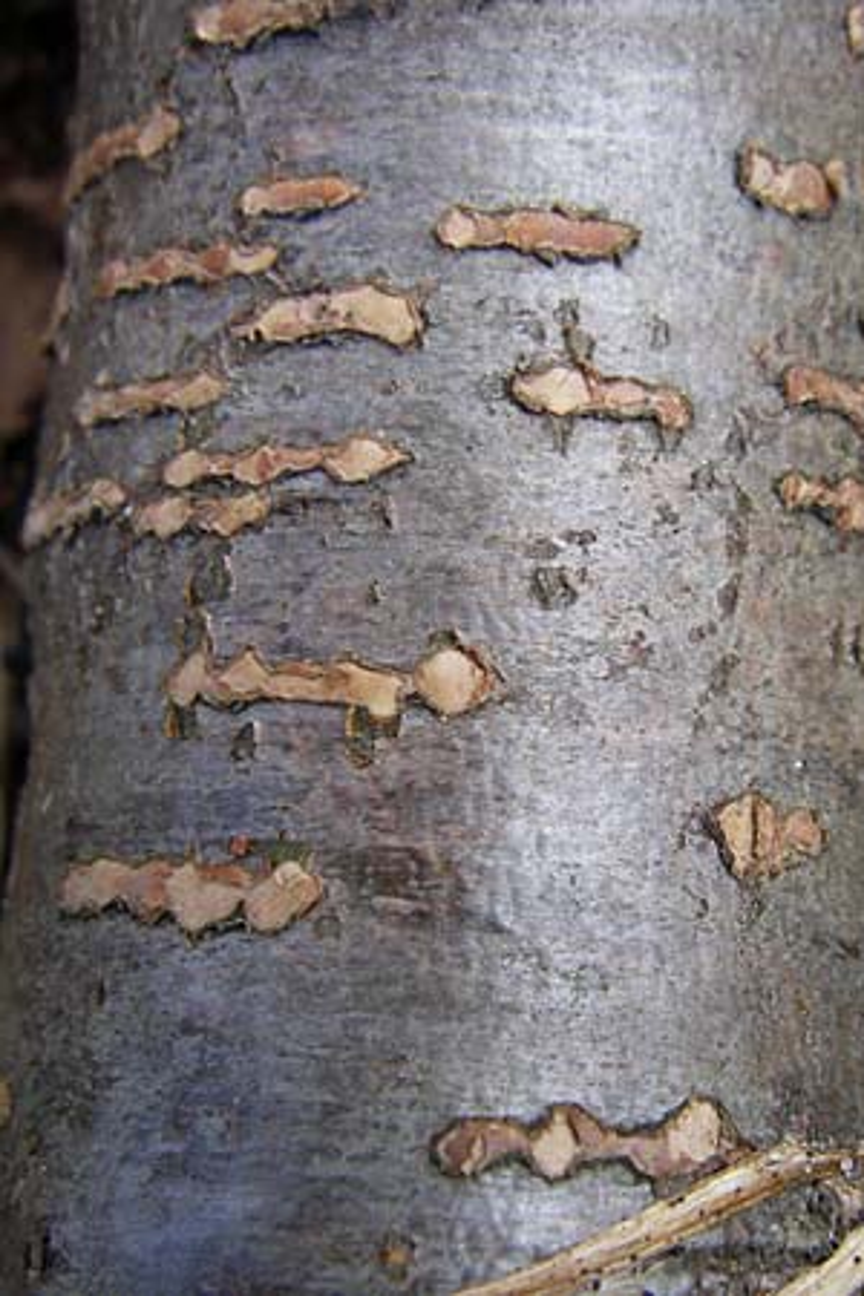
How long is the rough bark patch near 338,681 at its longest point, in centimeters? Format: JSON
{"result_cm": 3.5}
How long is the light brown bark flake near 591,1141 in actual size, in centimeters? Format: JSON
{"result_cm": 3.1}
From this vantage point, how far off is the light brown bark flake near 591,1141, in centimeters? Format: JSON
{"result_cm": 29.9}
Report the depth value at the rough bark patch near 338,681. Measure in centimeters. Format: JSON
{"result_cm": 31.3}
